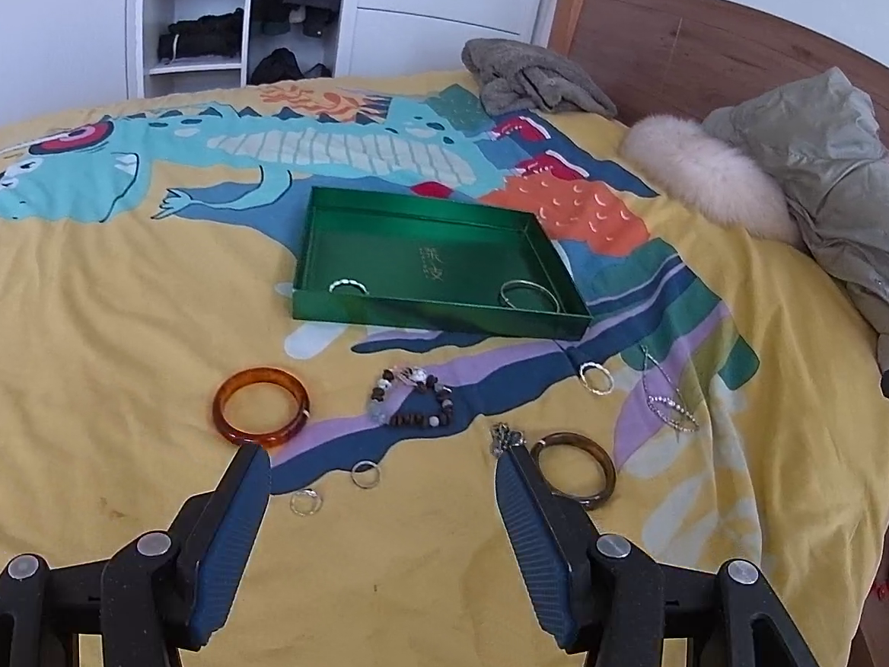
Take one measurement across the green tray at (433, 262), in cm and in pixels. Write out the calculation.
Real size ≈ 31.1 cm
Opposite edges: (301, 251), (569, 276)
Size in the image = √((569 − 301)² + (276 − 251)²) = 269 px
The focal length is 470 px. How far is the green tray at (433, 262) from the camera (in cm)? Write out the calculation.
Distance from the camera = focal length × real size ÷ size in the image = 470 × 31.1 ÷ 269 = 54.3 cm
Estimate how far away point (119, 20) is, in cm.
152.9
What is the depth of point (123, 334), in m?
0.384
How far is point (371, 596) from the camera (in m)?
0.259
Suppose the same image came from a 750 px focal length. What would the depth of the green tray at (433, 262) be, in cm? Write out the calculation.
Distance from the camera = focal length × real size ÷ size in the image = 750 × 31.1 ÷ 269 = 86.7 cm
